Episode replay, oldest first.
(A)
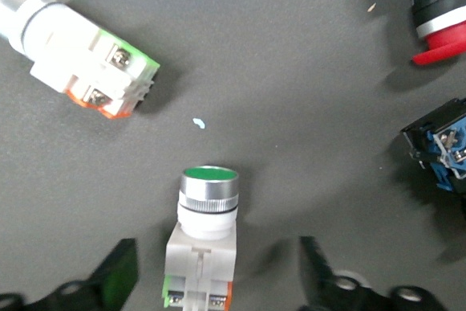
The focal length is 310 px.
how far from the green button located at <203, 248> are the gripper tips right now 1.3 in
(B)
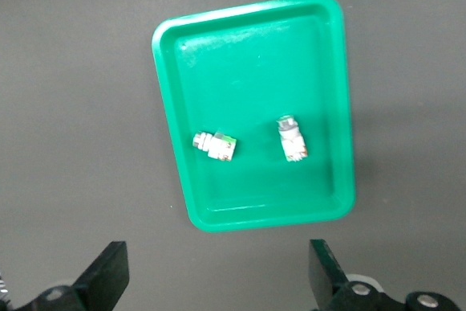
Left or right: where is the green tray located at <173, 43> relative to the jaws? left
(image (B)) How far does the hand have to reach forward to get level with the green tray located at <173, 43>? 12.3 in
